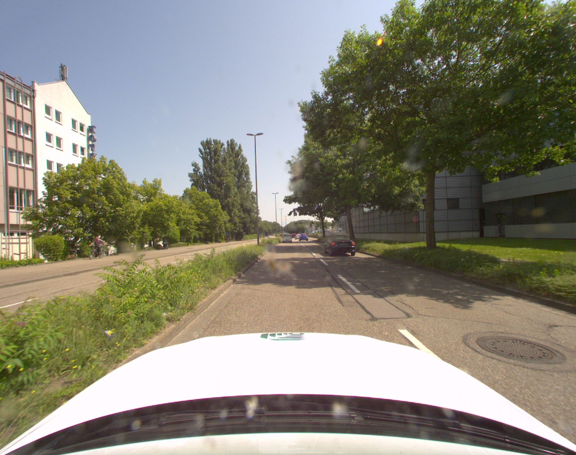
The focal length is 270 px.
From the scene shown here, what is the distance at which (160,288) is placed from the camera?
4.96 metres

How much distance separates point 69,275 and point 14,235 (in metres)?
19.0

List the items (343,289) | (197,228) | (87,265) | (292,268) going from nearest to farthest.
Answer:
(343,289), (292,268), (87,265), (197,228)

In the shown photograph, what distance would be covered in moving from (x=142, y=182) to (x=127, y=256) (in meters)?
12.0

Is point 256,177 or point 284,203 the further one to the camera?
point 284,203

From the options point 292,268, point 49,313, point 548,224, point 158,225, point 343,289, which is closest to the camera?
point 49,313

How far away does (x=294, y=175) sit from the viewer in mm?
27217

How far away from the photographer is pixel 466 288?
757cm

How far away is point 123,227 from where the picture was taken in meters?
24.2

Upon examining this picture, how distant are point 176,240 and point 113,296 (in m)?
36.6

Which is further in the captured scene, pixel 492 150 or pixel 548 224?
pixel 548 224

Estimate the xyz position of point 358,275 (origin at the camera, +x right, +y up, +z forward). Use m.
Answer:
(2.65, -1.79, 10.33)

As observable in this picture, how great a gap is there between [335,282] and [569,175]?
68.3 feet

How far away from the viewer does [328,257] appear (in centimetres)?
1845

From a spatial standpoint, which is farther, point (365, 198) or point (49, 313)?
point (365, 198)

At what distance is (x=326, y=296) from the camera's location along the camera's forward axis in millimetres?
6902

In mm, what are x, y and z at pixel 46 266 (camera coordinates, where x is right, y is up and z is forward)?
(-14866, -2386, 15961)

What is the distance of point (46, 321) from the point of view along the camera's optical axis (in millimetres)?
2443

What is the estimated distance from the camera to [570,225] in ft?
62.2

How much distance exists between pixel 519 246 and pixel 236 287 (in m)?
17.9

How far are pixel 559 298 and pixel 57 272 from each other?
61.8ft

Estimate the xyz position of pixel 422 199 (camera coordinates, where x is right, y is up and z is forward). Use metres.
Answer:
(13.45, 2.82, 27.79)

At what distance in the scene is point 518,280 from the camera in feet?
22.5
